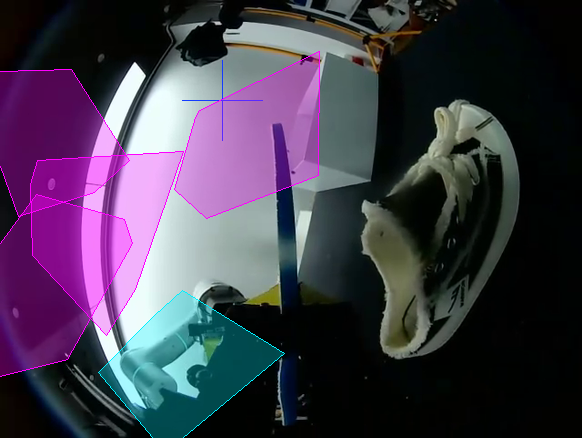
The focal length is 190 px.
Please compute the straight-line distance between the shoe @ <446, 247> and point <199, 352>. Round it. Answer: Approx. 213 centimetres.
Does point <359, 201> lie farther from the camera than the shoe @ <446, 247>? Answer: Yes.
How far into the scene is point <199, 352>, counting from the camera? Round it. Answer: Approx. 139 centimetres.
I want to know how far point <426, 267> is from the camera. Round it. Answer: Approx. 9 centimetres.
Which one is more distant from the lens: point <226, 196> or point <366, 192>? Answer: Point <226, 196>.
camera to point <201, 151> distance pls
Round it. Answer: Approx. 144 centimetres.
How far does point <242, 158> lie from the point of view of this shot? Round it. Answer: Approx. 149 centimetres.
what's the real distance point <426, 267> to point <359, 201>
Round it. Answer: Approx. 31 centimetres.
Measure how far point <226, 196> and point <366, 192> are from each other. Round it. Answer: Approx. 133 centimetres.
